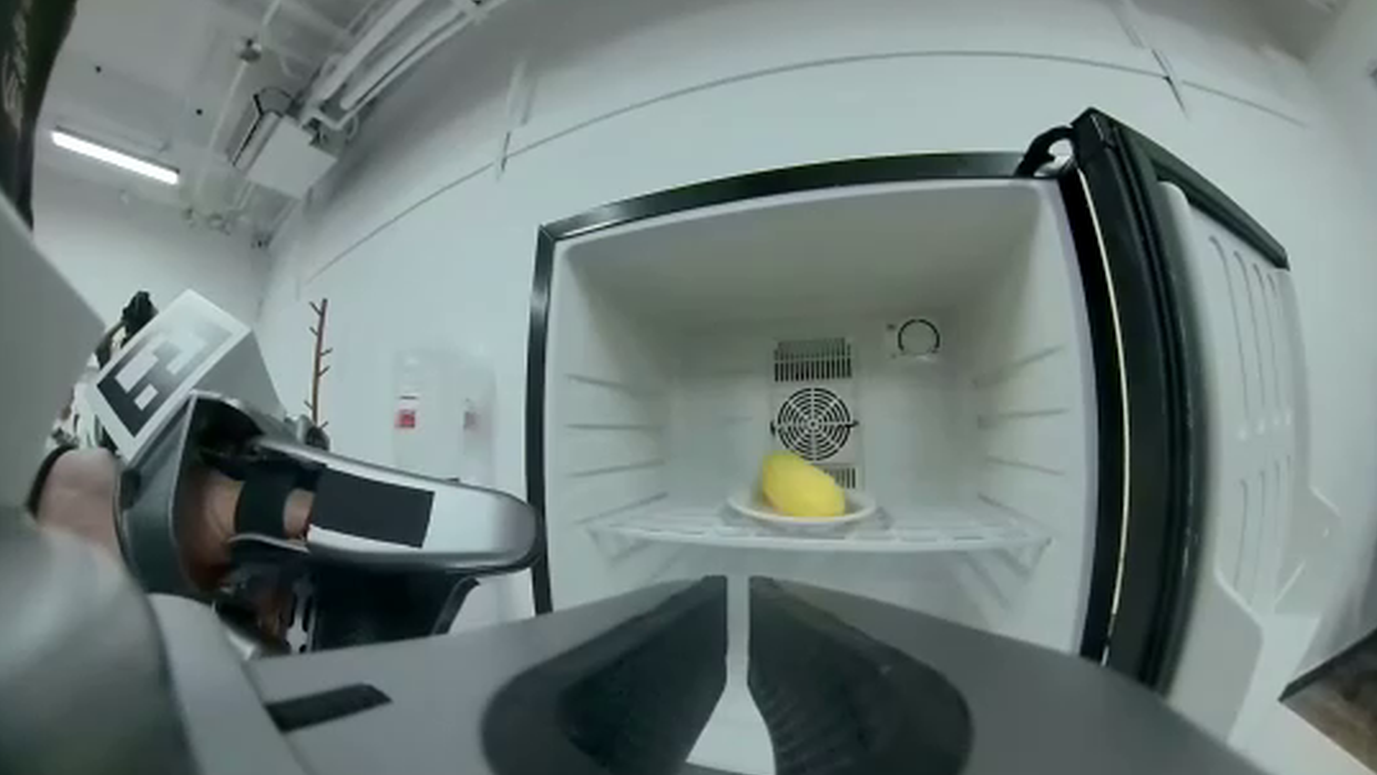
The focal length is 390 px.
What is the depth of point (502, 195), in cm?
123.3
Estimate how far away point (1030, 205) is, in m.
0.211
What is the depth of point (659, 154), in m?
1.059
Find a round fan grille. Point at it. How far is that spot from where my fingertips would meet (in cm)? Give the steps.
Where the fingertips would meet: at (719, 566), depth ≈ 10.7 cm
Round fan grille: at (812, 423), depth ≈ 42.0 cm
Ahead = object depth - fingertip depth = 42.0 - 10.7 = 31.3 cm
Right of the fingertips ≈ 8.3 cm
Down from the fingertips ≈ -0.9 cm
Straight-line distance = sqrt(ahead^2 + right^2 + down^2) = sqrt(31.3^2 + 8.3^2 + (-0.9)^2) = 32.4 cm
